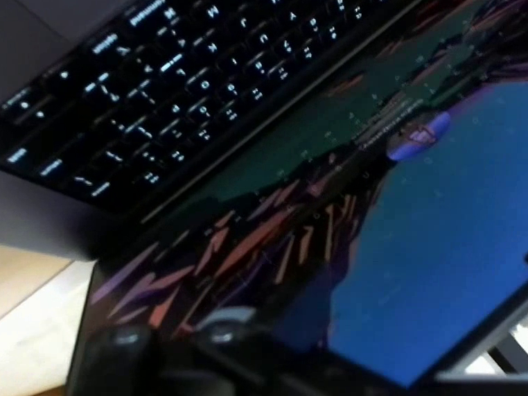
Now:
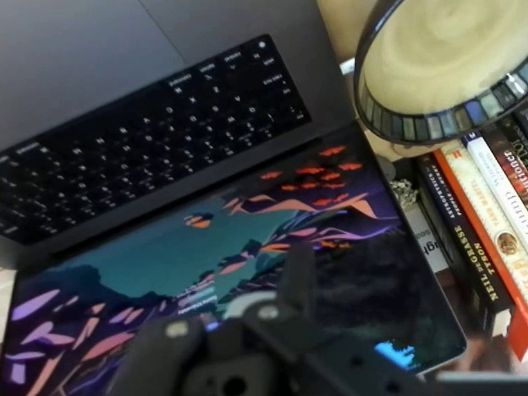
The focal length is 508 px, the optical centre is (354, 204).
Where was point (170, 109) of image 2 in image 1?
out of view
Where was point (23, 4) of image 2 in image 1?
out of view
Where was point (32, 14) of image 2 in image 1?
out of view
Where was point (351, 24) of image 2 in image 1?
out of view
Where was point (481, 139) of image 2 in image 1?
out of view
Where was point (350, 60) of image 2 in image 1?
out of view
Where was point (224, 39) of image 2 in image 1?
out of view
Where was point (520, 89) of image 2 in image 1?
out of view
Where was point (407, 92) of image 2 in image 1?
out of view
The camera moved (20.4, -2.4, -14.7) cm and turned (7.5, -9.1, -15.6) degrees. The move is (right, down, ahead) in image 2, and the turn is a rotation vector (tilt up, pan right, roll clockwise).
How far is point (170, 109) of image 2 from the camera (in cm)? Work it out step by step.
In image 1: out of view, so can't triangulate
Depth: about 38.1 cm
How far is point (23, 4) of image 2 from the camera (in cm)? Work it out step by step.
In image 1: out of view, so can't triangulate
Depth: about 27.8 cm
